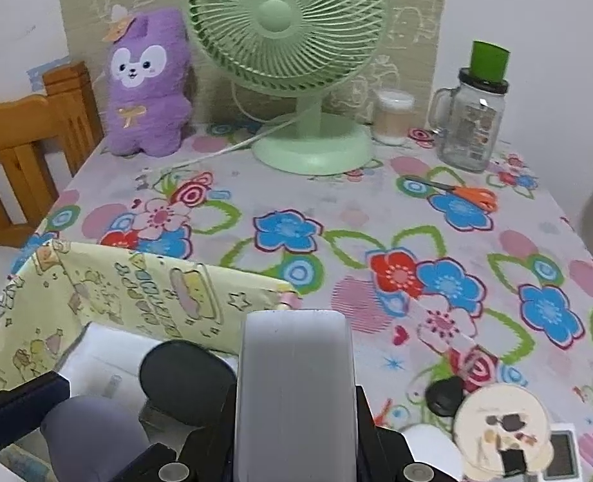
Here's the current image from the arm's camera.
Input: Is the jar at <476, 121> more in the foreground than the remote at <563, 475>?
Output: no
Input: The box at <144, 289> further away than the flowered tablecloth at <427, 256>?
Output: no
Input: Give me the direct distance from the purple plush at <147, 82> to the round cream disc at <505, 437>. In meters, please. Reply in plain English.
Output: Going straight from the purple plush at <147, 82> to the round cream disc at <505, 437> covers 0.569m.
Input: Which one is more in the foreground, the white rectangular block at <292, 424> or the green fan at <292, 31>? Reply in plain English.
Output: Depth-wise, of the white rectangular block at <292, 424> and the green fan at <292, 31>, the nearer is the white rectangular block.
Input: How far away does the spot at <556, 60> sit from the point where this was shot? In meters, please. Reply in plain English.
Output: The photo places the spot at <556, 60> at a depth of 0.536m.
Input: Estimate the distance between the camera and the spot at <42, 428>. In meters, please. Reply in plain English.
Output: The camera is separated from the spot at <42, 428> by 0.110m.
